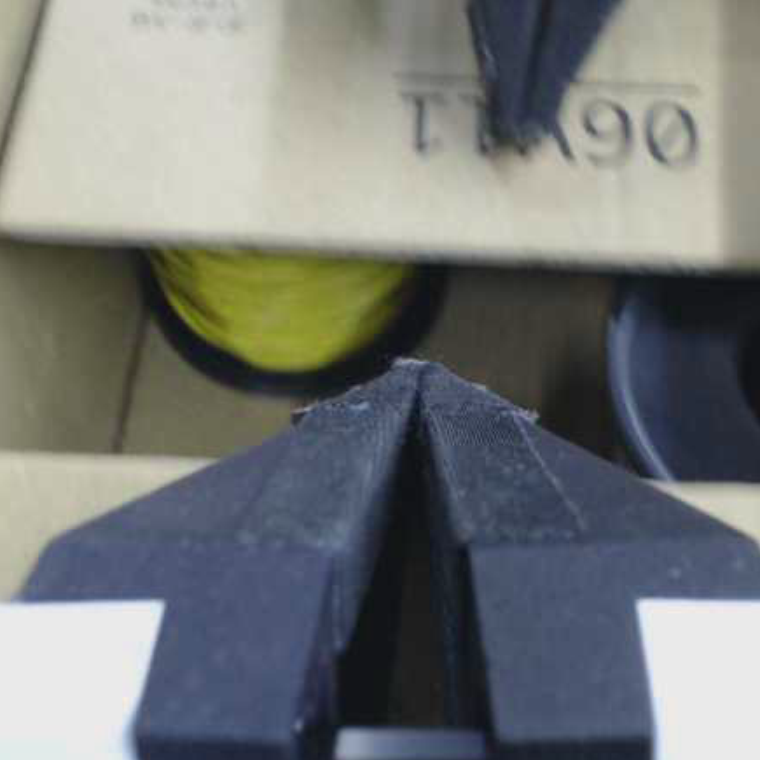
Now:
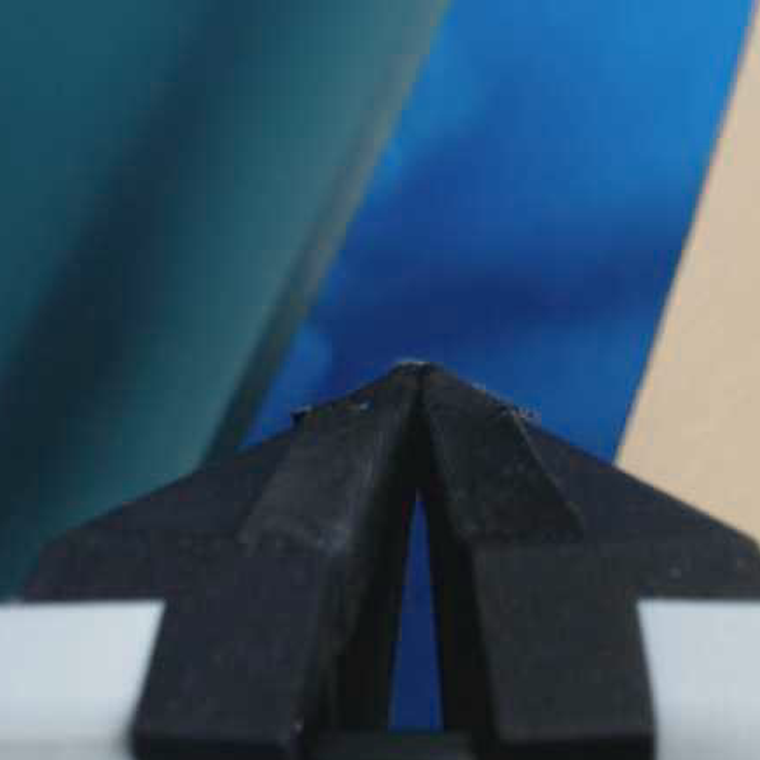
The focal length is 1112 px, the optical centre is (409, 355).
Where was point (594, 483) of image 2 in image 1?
on the gripper
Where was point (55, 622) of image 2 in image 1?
on the gripper
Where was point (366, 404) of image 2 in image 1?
on the gripper
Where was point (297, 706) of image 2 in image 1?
on the gripper
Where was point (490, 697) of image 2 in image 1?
on the gripper
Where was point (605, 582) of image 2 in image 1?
on the gripper
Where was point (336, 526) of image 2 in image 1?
on the gripper
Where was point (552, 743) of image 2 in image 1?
on the gripper
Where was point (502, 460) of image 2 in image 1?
on the gripper
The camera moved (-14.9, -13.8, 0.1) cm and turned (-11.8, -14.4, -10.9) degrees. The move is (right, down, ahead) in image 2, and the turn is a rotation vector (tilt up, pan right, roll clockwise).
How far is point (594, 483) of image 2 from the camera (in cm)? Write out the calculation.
In image 1: it moves with the camera, so can't triangulate
Depth by eye ≈ 9.0 cm
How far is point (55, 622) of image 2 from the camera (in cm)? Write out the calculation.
In image 1: it moves with the camera, so can't triangulate
Depth by eye ≈ 6.7 cm
